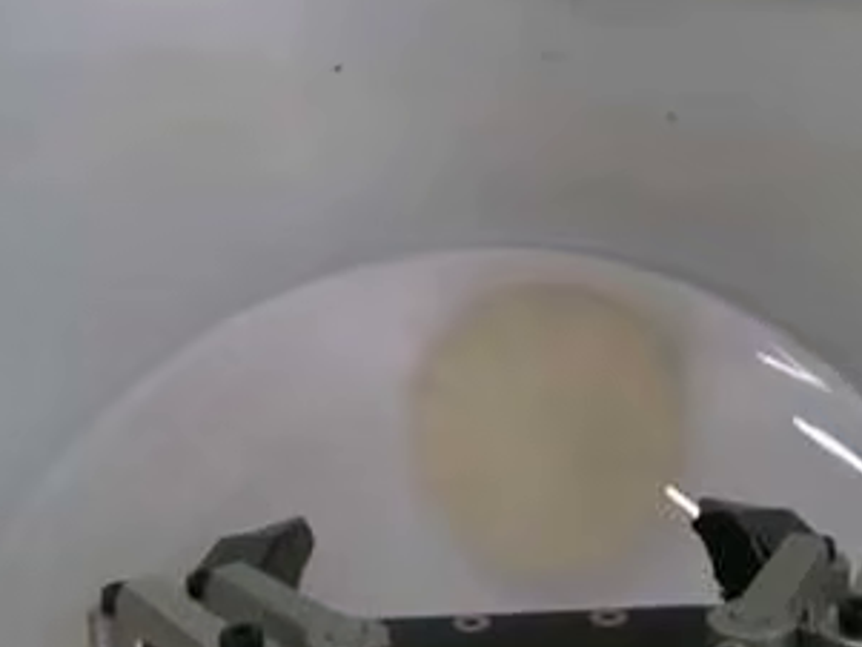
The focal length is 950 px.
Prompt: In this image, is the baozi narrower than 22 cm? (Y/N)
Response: Y

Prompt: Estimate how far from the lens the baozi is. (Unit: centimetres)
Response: 29.6

